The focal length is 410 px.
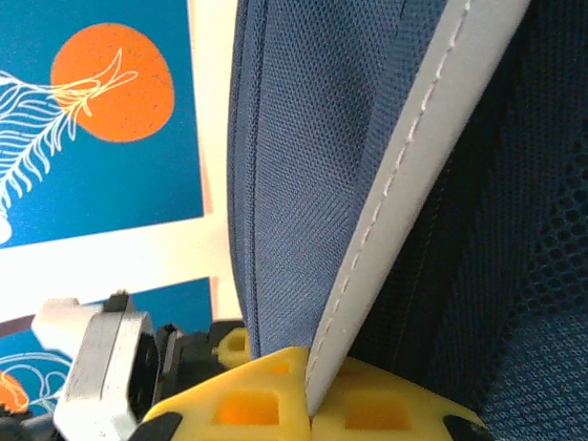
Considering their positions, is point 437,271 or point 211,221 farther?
point 211,221

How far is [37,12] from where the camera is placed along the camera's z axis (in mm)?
522

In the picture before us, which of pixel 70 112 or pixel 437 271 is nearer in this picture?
pixel 437 271

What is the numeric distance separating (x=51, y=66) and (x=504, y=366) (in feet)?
2.092

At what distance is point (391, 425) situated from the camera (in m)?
0.069

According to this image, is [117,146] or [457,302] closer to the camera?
[457,302]

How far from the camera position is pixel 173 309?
2.537ft

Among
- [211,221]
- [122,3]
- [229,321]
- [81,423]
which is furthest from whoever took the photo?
[211,221]

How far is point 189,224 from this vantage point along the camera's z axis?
0.718 metres

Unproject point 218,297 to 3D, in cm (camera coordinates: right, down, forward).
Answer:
(-14.5, 15.0, 80.6)

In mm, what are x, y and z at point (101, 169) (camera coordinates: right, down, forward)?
(-289, -76, 625)

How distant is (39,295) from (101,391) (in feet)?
1.952

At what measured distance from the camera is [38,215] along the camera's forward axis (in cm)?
61.5

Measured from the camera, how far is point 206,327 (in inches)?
32.28

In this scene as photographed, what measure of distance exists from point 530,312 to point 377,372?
31 millimetres

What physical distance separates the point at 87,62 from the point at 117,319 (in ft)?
1.654

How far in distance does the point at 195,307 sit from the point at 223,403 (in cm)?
75.5

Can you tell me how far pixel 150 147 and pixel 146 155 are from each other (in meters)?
0.015

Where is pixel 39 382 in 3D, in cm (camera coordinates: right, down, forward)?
(-43.8, 27.9, 71.8)

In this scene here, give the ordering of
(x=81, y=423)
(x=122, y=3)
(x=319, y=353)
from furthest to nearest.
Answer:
(x=122, y=3)
(x=81, y=423)
(x=319, y=353)

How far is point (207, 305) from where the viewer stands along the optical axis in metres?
0.802

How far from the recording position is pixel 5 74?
53.5 cm

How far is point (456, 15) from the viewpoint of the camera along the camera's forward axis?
0.046m
